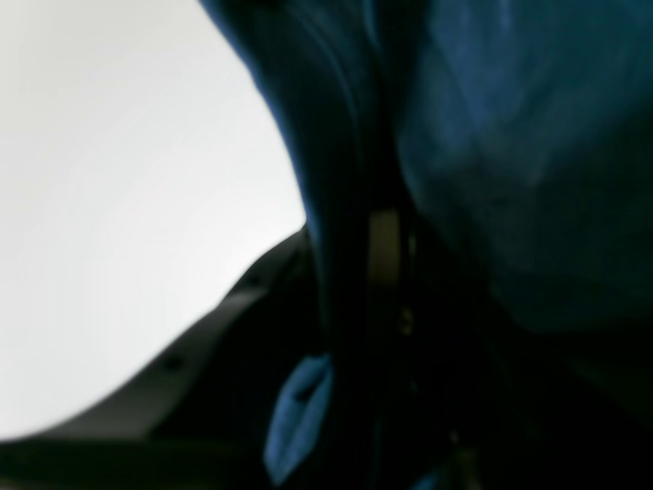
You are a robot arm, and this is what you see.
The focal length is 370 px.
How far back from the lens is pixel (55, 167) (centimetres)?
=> 19.1 cm
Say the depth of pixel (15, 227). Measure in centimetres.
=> 21.2 cm
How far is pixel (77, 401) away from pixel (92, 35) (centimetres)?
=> 18.3 cm
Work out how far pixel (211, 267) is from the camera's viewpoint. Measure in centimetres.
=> 15.8 cm
